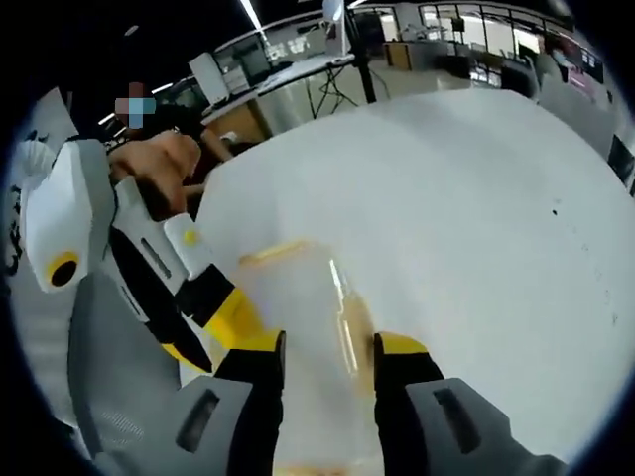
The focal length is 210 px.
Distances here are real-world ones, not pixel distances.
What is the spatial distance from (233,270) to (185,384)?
0.188 metres

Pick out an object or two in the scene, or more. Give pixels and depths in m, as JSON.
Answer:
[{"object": "container", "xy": [308, 327], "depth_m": 0.200}]

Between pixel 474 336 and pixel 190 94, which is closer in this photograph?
pixel 474 336

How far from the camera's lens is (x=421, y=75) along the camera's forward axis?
2.807 m

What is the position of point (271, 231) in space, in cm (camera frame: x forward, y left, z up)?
(29.4, 7.9, 1.5)

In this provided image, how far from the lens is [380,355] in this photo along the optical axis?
0.081 metres

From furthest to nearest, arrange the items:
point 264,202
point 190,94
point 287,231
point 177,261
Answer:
point 190,94, point 264,202, point 287,231, point 177,261

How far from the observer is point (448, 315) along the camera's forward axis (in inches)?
6.51

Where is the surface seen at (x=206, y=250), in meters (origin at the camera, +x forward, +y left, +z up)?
(0.100, 0.064, -0.005)

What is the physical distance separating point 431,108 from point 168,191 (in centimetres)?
56.1

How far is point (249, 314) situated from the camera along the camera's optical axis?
0.108 metres

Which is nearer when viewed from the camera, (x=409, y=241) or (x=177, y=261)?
(x=177, y=261)

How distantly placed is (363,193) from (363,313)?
0.165 m

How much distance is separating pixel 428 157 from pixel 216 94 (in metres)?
4.129

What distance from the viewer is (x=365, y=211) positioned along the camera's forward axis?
0.871ft

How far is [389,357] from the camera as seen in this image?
0.077m

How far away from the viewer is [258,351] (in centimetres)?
8.0

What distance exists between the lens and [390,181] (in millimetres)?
285
